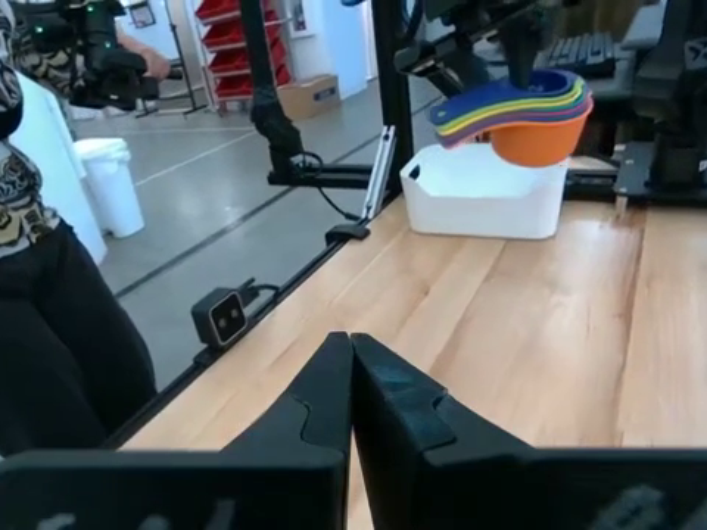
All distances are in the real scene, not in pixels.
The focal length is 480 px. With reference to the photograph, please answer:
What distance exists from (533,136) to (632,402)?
23.4cm

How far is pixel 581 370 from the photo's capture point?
399 millimetres

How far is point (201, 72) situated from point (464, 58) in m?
5.875

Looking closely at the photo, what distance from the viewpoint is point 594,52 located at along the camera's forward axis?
1081 millimetres

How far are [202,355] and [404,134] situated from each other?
1.514ft

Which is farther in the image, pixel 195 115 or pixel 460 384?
pixel 195 115

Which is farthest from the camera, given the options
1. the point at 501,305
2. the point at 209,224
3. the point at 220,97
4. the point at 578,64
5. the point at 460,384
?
the point at 220,97

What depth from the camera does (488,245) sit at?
603 millimetres

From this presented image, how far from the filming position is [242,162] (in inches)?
161.62

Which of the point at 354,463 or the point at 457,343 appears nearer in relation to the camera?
the point at 354,463

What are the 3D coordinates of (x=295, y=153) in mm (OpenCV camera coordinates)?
(-110, -206, 884)

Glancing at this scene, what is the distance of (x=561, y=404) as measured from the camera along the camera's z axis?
371mm

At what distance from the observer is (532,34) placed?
43.7 centimetres

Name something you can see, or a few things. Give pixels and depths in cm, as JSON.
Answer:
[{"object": "basket", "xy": [486, 198], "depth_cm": 58.9}]

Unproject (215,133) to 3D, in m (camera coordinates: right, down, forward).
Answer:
(-1.487, -1.418, 5.038)

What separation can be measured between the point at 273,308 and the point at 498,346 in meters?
0.241

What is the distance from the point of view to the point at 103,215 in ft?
9.555

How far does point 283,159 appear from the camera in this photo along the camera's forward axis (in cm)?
88.4
